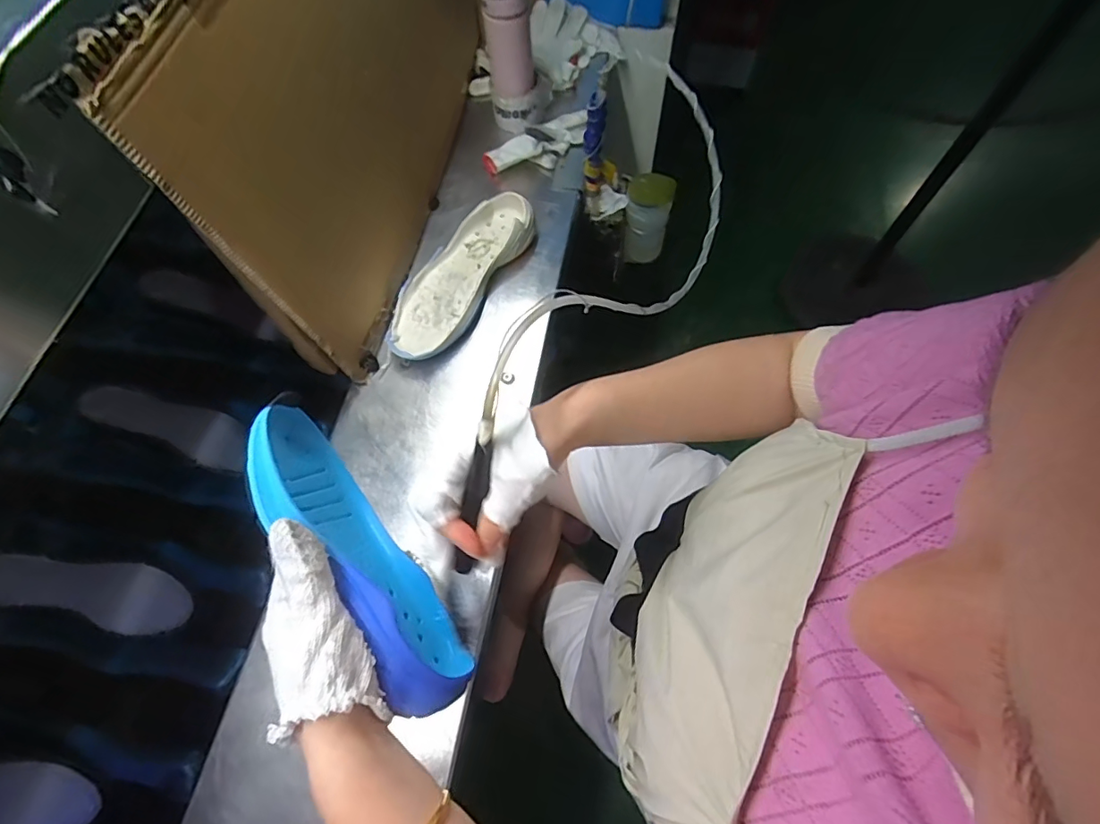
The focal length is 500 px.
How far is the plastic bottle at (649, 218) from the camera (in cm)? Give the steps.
Endpoints: (653, 172), (642, 264)
True span ~ 16.0 cm
Span in pixels = sqrt((653 - 642)**2 + (264 - 172)**2) = 93 px
Depth = focal length * true span / span in pixels = 500 * 16.0 / 93 = 86.0 cm
